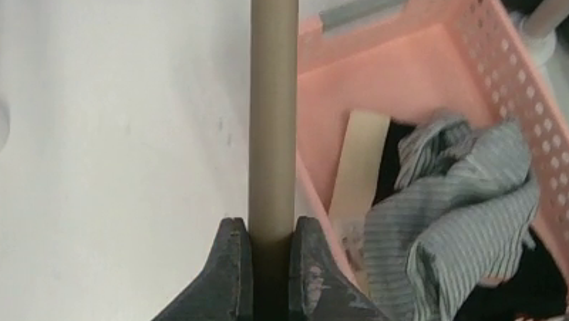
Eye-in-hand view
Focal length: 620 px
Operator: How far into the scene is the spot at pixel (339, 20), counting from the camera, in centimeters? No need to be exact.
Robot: Looks like 49 centimeters.
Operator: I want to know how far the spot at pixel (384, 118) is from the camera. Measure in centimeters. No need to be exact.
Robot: That's 54 centimeters.
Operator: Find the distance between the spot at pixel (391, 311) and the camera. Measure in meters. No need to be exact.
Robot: About 0.42 meters from the camera.
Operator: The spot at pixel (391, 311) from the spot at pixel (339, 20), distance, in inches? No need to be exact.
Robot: Around 9 inches.
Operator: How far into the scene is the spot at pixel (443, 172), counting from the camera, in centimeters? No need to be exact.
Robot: About 47 centimeters from the camera.
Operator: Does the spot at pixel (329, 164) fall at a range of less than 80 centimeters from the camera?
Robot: Yes.
